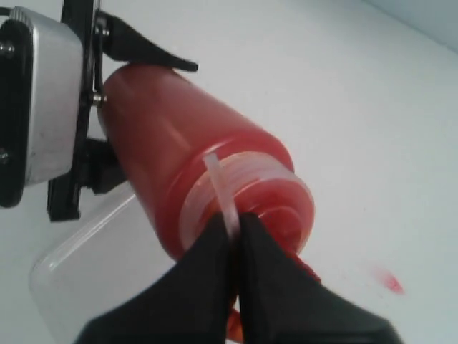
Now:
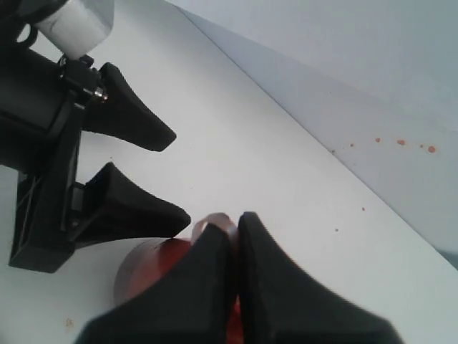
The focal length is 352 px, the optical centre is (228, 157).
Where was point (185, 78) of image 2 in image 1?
[308, 21]
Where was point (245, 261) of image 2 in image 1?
on the gripper
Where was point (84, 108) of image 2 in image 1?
moved
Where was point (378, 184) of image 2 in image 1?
out of view
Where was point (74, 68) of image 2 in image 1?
moved
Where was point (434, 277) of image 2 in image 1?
out of view
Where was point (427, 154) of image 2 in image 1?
out of view
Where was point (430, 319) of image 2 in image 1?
out of view
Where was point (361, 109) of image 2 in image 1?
out of view
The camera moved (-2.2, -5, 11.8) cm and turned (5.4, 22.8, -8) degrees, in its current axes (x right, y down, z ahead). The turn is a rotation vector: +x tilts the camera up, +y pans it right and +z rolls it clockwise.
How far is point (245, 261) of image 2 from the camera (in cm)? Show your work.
Match in image 1: it moves with the camera, so can't triangulate
Estimated depth: about 8.8 cm
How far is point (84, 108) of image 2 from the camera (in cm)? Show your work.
Match in image 1: it moved, so can't triangulate
Estimated depth: about 19.7 cm
